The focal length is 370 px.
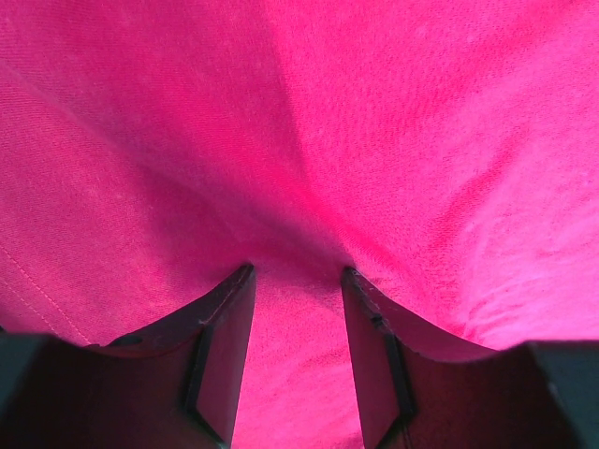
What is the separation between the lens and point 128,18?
96 mm

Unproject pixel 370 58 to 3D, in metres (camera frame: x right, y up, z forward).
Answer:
(0.022, 0.053, 0.113)

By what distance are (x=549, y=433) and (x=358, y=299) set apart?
0.080m

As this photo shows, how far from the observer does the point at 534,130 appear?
0.138 meters

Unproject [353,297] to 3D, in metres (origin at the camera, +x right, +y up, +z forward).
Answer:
(0.018, -0.024, 0.124)

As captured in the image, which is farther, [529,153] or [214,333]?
[529,153]

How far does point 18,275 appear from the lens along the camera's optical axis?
12.9 centimetres

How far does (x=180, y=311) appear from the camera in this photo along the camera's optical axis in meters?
0.094

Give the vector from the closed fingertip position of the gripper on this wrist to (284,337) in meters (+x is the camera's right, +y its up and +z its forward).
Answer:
(-0.006, -0.033, 0.024)

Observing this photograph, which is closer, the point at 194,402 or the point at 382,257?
the point at 194,402

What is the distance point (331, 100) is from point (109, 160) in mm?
73

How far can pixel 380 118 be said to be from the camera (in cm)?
12.4

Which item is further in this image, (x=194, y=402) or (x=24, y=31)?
(x=24, y=31)

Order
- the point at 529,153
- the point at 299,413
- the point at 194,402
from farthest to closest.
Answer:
the point at 299,413 > the point at 529,153 > the point at 194,402

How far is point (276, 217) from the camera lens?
13.7 centimetres

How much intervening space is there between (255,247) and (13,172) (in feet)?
0.266

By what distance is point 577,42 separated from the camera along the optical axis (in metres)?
0.123

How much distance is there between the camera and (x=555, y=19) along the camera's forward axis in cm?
11.7

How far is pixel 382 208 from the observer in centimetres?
14.4

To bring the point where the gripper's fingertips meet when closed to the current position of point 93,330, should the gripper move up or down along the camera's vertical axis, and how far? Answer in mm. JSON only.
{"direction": "down", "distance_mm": 23}

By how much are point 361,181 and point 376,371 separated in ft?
0.237

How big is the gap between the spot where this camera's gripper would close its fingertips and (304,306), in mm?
23

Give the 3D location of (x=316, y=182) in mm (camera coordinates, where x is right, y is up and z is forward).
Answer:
(6, 16, 133)

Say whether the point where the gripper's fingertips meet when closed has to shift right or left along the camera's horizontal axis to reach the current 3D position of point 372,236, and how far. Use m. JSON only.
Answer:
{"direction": "right", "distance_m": 0.031}

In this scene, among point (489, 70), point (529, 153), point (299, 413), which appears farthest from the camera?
point (299, 413)

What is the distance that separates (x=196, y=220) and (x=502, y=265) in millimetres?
143
